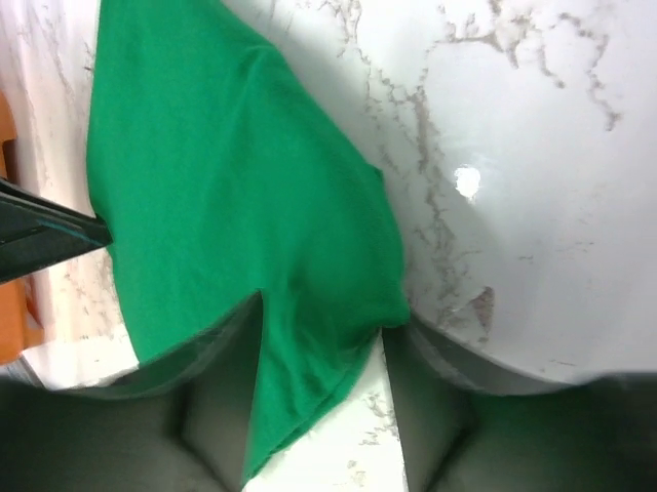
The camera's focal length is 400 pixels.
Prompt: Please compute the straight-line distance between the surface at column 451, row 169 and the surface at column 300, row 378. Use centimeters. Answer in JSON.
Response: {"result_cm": 10.3}

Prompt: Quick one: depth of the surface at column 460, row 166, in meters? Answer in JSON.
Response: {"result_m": 0.126}

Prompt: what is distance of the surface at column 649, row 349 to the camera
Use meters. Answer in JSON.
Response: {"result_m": 0.103}

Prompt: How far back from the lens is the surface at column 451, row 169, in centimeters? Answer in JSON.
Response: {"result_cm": 12.8}

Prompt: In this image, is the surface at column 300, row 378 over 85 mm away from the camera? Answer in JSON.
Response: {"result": true}

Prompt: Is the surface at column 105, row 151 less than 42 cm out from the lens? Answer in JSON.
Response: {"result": true}

